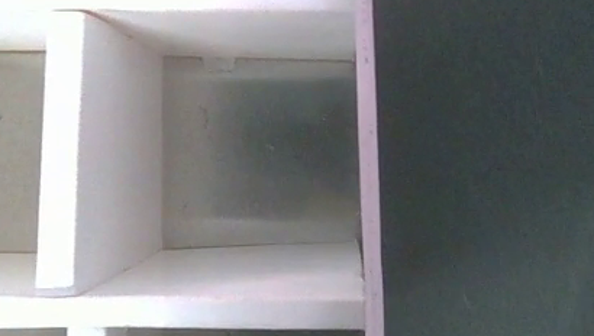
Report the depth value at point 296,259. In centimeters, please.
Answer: about 11.9 cm
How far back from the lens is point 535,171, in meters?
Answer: about 0.139 m
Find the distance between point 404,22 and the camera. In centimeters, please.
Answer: about 14.0 cm
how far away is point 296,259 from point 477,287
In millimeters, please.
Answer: about 47 mm
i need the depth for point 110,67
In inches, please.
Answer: about 4.1 in
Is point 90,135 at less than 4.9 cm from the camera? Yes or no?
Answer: no
